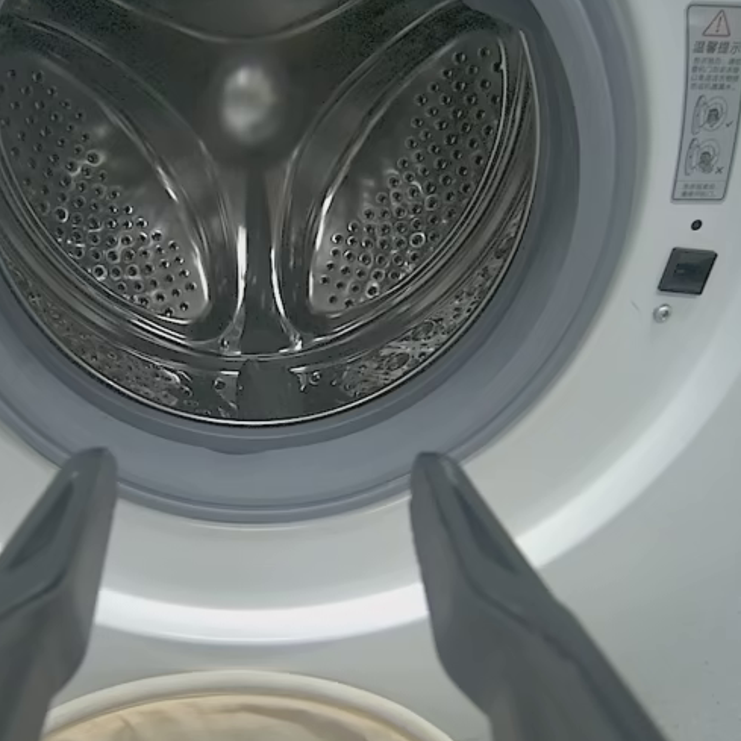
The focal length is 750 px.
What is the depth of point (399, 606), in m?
0.450
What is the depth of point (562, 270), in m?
0.345
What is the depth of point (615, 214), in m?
0.329
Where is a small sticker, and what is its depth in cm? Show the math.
Location: (717, 20)
Opposite edges: (704, 201), (719, 5)
Size in pixels = sqrt((719 - 704)**2 + (201 - 5)**2) = 197 px
True size ~ 8.0 cm
Depth = focal length * true size / size in pixels = 750 * 8.0 / 197 = 30.5 cm
